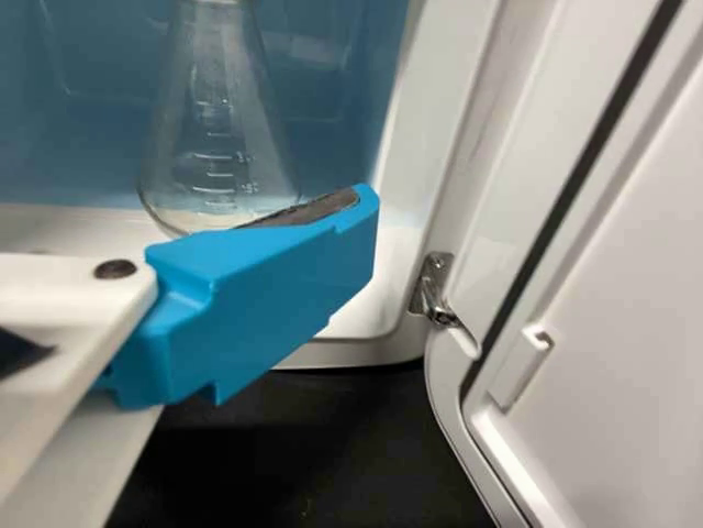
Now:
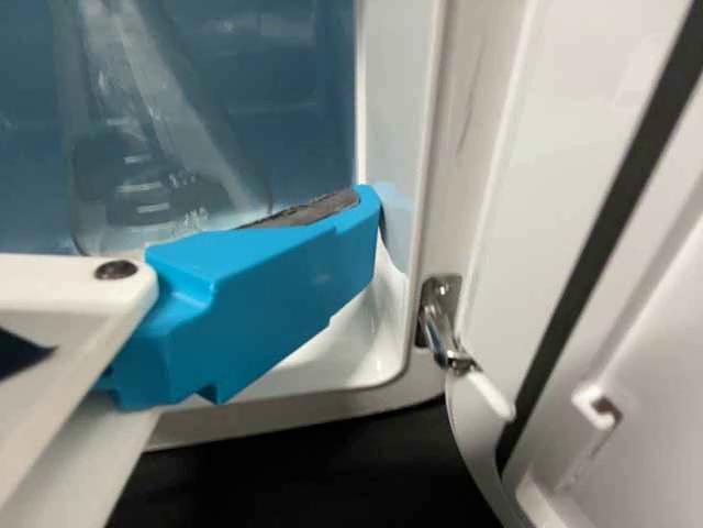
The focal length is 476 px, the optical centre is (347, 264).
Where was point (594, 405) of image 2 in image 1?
[536, 335]
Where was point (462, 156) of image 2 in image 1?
[472, 164]
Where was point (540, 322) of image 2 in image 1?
[509, 279]
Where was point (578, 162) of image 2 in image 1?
[547, 170]
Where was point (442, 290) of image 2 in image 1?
[437, 265]
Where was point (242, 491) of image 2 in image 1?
[253, 407]
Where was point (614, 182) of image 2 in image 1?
[566, 183]
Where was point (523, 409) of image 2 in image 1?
[485, 349]
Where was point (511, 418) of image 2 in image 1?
[477, 357]
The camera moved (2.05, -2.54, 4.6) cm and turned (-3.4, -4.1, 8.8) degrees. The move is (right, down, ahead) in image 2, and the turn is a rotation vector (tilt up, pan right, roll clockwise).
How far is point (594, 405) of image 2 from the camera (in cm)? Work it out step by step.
Match in image 1: (536, 335)
Lens distortion: small
With the camera's turn undone = (536, 335) rotated by (3.4, 4.1, -8.8) degrees = (582, 275)
Shift in y = 275 - 405 = -130 px
Pixels from centre = 275 - 264 = 11 px
Depth = (focal length · move down - pixels from centre · move ahead) / shift = (476 · (-2.54) - 11 · 4.6) / (-130) = (-1209.04 - 50.6) / (-130) = -1259.64 / (-130) = 9.7 cm
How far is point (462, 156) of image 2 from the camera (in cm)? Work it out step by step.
Match in image 1: (472, 164)
Lens distortion: small
With the camera's turn undone = (472, 164) rotated by (3.4, 4.1, -8.8) degrees = (492, 110)
Shift in y = 110 - 156 = -46 px
Pixels from centre = 110 - 264 = -154 px
Depth = (focal length · move down - pixels from centre · move ahead) / shift = (476 · (-2.54) - (-154) · 4.6) / (-46) = (-1209.04 - (-708.4)) / (-46) = -500.64 / (-46) = 10.9 cm
